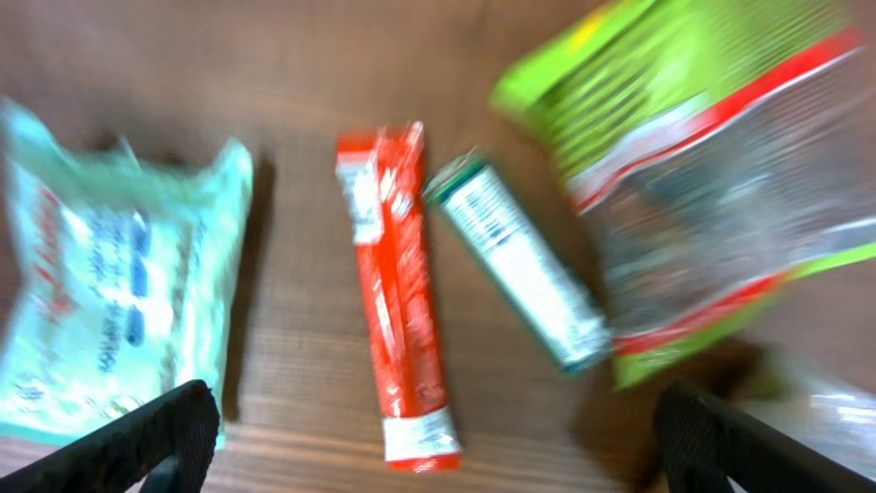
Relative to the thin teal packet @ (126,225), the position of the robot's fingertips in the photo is lower.
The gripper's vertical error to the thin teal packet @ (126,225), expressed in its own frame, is 1.3 cm up.
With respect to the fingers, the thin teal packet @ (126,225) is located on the left.
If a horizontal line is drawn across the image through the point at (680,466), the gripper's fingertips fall above it.
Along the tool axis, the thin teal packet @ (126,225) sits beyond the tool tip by 6.6 cm.
